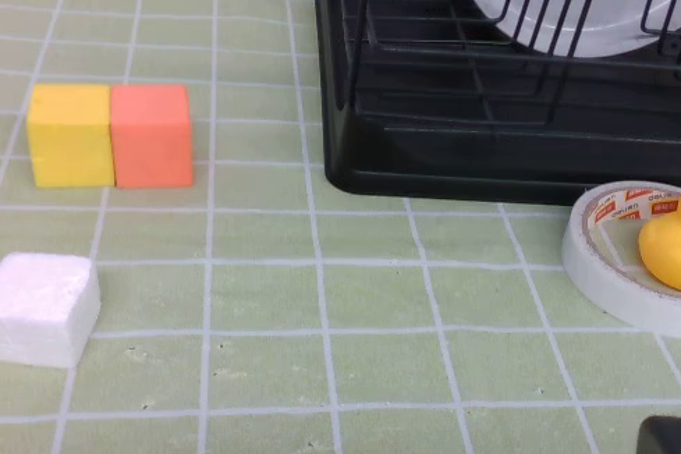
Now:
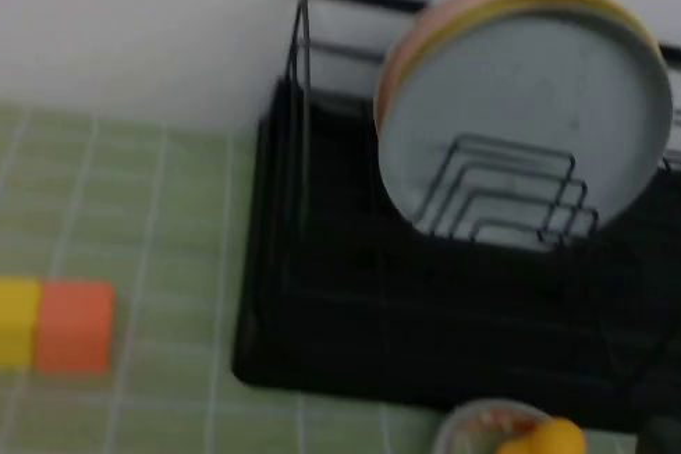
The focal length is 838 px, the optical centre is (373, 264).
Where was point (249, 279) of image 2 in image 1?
[334, 89]
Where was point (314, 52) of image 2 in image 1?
out of view
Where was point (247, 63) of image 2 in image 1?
out of view
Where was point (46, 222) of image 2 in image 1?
[105, 61]
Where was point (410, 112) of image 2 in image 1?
out of view
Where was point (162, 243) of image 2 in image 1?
[231, 73]
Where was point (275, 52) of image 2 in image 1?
out of view
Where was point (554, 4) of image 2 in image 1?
out of view
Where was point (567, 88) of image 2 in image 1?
out of view
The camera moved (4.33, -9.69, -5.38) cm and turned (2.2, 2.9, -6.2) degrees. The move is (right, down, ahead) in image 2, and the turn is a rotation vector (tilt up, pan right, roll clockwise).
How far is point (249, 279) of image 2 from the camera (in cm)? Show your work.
In image 1: (334, 89)
Lens distortion: small
Corrected for the turn = (334, 89) rotated by (-2.2, -2.9, 6.2) degrees = (309, 116)
Parallax in y = 116 - 279 = -163 px
Pixels from centre = 116 - 264 = -148 px
Depth = (focal length * move down - pixels from centre * move ahead) / parallax = (838 * (-9.69) - (-148) * (-5.38)) / (-163) = (-8120.22 - 796.24) / (-163) = -8916.46 / (-163) = 54.7 cm
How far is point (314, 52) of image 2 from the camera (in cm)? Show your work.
In image 1: out of view, so can't triangulate
Estimated depth ~ 67.0 cm
